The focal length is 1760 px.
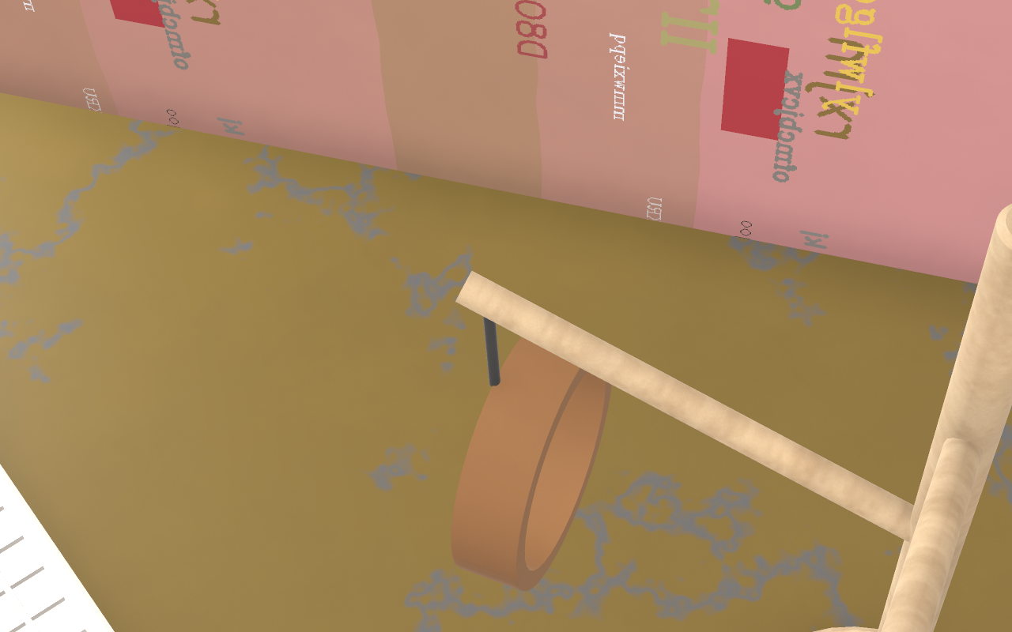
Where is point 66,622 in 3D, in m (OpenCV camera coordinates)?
(-0.186, 0.130, 0.747)

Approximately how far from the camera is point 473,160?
886 millimetres

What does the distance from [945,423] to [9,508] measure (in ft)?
1.489

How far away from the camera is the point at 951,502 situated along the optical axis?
46.4 centimetres

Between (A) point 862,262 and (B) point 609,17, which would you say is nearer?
(B) point 609,17

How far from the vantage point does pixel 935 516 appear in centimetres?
45.8

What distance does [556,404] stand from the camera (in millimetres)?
581

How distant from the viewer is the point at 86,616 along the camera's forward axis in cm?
75.2

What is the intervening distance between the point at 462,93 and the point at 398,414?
0.158 metres

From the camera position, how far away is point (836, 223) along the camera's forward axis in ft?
2.775

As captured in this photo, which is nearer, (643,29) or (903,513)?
(903,513)

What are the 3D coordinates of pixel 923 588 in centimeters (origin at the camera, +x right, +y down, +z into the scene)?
(10.2, 6.7, 43.0)

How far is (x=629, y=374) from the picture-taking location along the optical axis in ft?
1.791

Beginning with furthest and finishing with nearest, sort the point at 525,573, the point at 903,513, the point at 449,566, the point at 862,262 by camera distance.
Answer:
1. the point at 862,262
2. the point at 449,566
3. the point at 525,573
4. the point at 903,513

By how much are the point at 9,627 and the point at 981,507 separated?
425 millimetres

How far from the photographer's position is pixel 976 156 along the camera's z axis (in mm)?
783

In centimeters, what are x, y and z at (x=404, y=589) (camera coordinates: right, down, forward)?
(-4.4, 11.9, 76.8)

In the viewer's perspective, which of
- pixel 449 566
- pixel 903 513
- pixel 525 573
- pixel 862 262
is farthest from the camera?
pixel 862 262

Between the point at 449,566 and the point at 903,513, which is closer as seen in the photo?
the point at 903,513

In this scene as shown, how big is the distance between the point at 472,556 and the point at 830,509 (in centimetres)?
24.2

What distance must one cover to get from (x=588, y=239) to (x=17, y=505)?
0.301m

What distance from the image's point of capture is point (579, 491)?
654 mm

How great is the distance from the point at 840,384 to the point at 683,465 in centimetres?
8.6
